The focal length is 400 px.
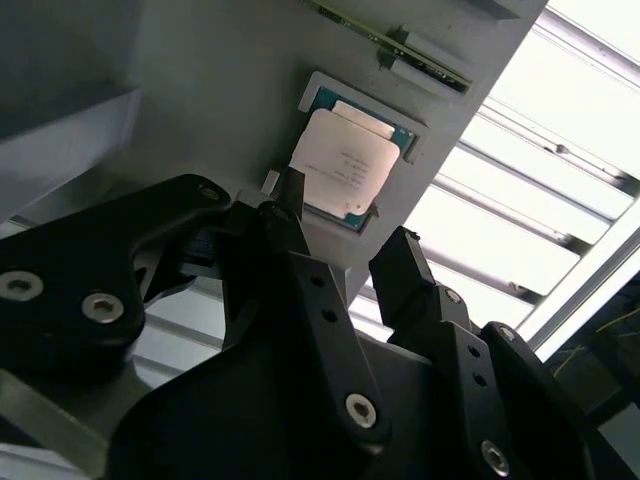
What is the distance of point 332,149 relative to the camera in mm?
174

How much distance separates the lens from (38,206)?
0.673 ft

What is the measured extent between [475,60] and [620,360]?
4.766 ft

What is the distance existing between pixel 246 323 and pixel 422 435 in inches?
1.78

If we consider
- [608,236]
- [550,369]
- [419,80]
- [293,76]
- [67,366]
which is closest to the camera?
[67,366]

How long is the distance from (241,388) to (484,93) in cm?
16.7

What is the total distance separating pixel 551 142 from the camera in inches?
7.63

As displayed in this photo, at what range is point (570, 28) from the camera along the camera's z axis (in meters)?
0.17

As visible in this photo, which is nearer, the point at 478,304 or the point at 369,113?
the point at 369,113

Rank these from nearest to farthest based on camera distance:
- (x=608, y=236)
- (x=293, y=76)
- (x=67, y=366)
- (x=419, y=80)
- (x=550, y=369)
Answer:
(x=67, y=366)
(x=419, y=80)
(x=293, y=76)
(x=608, y=236)
(x=550, y=369)

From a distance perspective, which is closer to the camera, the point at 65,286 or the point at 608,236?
the point at 65,286

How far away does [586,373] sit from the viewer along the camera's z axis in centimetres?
138.7

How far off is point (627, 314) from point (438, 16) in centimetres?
147.1

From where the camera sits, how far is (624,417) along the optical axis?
1436 mm

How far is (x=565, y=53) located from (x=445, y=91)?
0.225 feet

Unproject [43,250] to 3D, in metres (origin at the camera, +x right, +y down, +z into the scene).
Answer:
(-0.048, 0.002, 0.068)

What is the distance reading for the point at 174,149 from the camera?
190mm

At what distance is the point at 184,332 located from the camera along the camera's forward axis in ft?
0.84

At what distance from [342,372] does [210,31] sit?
0.16 meters

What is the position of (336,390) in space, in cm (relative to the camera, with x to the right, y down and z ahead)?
(0.3, 2.4, 6.2)

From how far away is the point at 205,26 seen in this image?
165 millimetres

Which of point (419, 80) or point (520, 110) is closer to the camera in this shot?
point (419, 80)

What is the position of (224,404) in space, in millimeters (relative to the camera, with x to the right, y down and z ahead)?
(-15, 26, 62)
